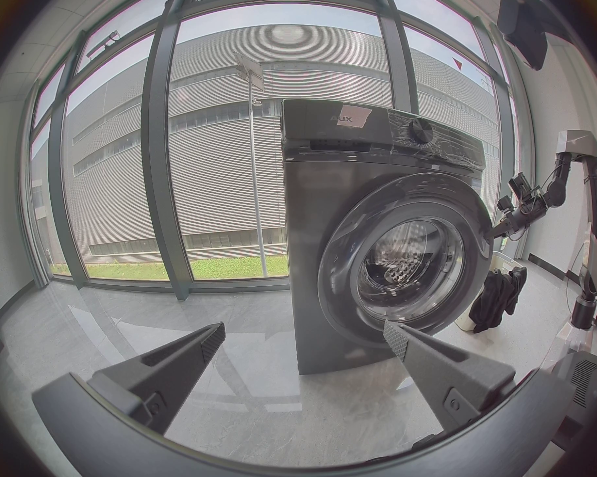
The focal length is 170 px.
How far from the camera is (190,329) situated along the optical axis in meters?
0.746

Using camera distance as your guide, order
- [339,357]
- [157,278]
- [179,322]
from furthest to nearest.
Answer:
[157,278] > [179,322] > [339,357]

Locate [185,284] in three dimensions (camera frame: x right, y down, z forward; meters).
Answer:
(-0.766, 0.311, 1.001)

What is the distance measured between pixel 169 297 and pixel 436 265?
147.8 centimetres

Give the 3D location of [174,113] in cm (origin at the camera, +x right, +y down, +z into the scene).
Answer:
(-75.0, -75.8, 73.4)

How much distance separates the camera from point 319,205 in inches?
12.80

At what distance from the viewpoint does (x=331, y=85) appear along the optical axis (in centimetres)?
75.3

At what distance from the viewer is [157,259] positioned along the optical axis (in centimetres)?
102.3

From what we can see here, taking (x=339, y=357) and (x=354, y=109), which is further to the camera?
(x=339, y=357)

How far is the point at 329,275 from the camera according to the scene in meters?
0.340

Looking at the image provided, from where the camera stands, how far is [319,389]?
480 millimetres

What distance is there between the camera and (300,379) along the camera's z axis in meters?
0.525

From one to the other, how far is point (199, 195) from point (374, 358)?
121.1 centimetres

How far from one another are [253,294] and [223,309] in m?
0.215

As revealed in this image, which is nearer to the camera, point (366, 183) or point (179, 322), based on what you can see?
point (366, 183)

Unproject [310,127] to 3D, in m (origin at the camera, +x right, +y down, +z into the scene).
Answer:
(0.022, -0.197, 0.268)

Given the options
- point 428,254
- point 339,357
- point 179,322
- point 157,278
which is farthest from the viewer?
point 157,278

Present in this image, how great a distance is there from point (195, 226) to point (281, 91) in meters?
0.957

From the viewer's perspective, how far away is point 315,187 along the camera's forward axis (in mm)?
312

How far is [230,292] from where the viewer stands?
42.01 inches

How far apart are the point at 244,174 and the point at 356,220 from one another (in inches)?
31.60

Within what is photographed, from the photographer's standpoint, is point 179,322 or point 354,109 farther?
point 179,322

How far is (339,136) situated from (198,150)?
0.926 m
